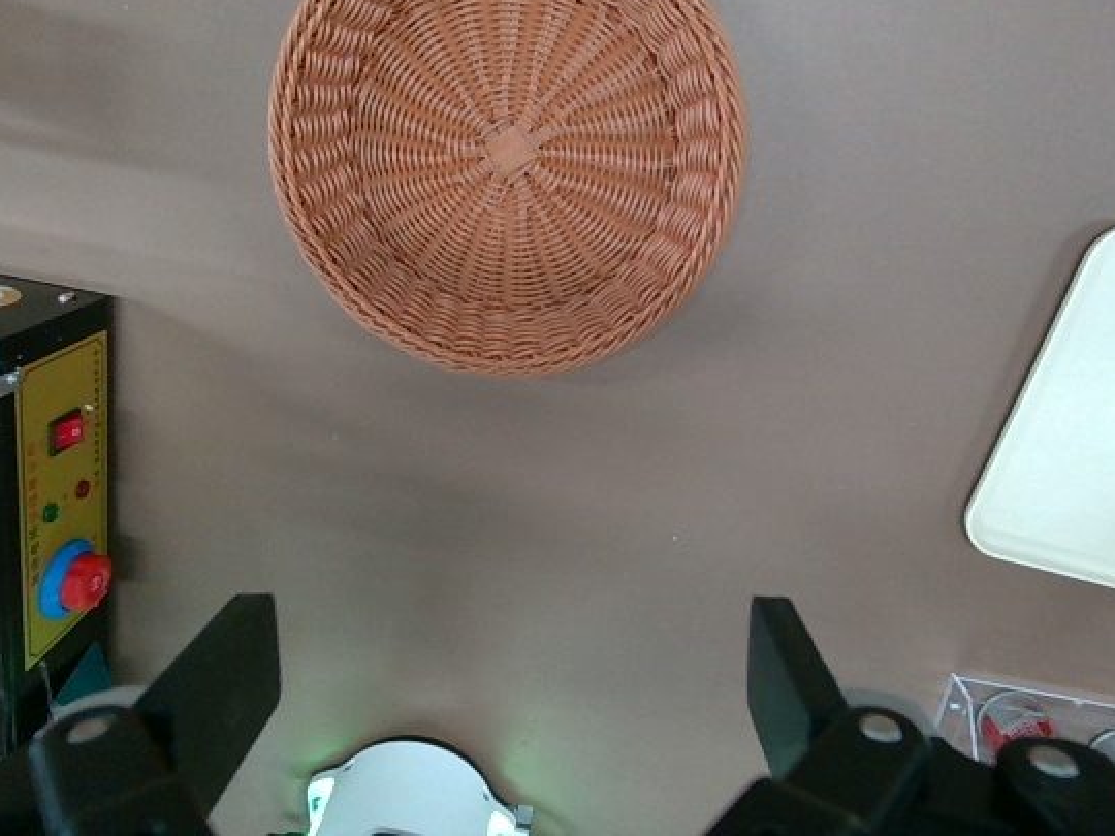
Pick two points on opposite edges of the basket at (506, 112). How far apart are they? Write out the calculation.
True size ~ 28.8 cm
Opposite edges: (271, 132), (742, 132)
Size in pixels = 742 - 271 = 471 px
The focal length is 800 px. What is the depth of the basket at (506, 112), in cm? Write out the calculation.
Distance = focal length * true size / size in pixels = 800 * 28.8 / 471 = 48.9 cm
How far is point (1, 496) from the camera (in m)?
0.504
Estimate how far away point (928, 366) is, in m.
0.577
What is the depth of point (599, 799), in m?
0.711
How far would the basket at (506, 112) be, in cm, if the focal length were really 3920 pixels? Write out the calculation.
Distance = focal length * true size / size in pixels = 3920 * 28.8 / 471 = 239.7 cm
